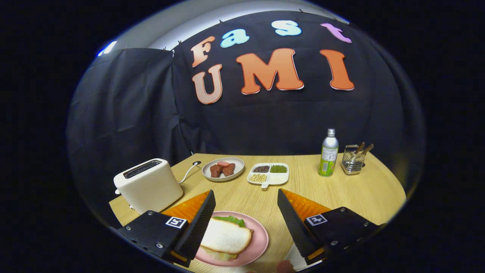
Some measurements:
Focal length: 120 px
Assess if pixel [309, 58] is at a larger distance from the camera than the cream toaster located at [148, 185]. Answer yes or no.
yes
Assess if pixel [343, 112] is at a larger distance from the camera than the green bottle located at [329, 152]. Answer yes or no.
yes
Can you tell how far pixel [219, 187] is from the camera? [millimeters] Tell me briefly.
Pixel [219, 187] is at a depth of 411 millimeters.
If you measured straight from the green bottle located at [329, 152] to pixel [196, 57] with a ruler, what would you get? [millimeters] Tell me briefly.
Taking depth into account, the green bottle located at [329, 152] and pixel [196, 57] are 1170 millimeters apart.
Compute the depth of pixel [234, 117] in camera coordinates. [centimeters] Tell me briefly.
Pixel [234, 117] sits 80.8 centimeters from the camera.
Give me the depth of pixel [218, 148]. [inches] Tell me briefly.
The distance from the camera to pixel [218, 148] is 39.1 inches.
